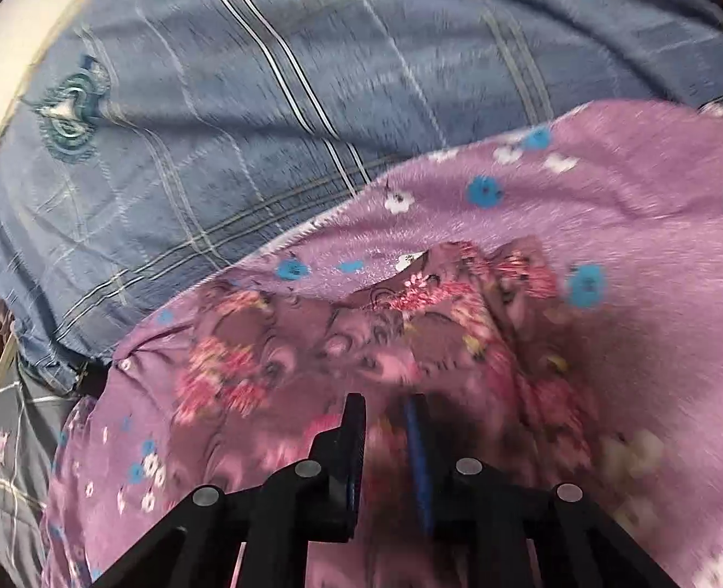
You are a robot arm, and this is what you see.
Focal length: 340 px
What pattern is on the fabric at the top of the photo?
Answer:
It has a checked pattern of crossing pale and dark lines.
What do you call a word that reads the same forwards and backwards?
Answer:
A palindrome
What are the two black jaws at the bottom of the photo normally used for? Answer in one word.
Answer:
Gripping
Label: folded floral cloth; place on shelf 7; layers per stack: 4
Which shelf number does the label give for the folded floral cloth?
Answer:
The label gives shelf 7.
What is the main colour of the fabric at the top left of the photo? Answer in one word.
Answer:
Blue
From the camera, how far is the blue checked cloth at column 263, row 106? Roughly is fine. Tell me briefly.
Answer:
About 22 cm from the camera.
